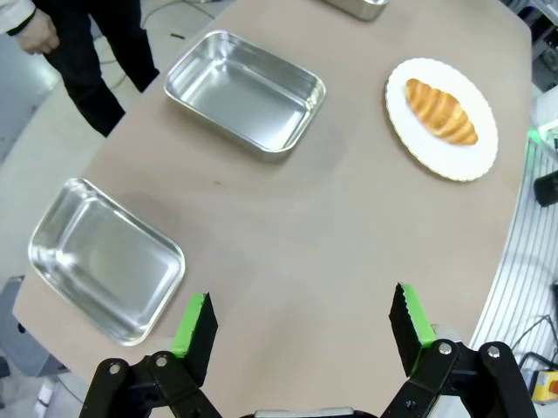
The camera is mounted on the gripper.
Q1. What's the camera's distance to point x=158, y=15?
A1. Point x=158, y=15 sits about 56.8 inches away.

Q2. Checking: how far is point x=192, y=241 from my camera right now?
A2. I'd say 14.6 inches.

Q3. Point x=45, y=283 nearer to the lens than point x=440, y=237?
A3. Yep

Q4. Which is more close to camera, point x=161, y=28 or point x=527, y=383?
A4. It looks like point x=527, y=383 is nearer.

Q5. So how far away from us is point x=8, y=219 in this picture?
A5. I'd estimate 45.8 inches.

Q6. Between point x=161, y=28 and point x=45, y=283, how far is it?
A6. Close to 62.5 inches.

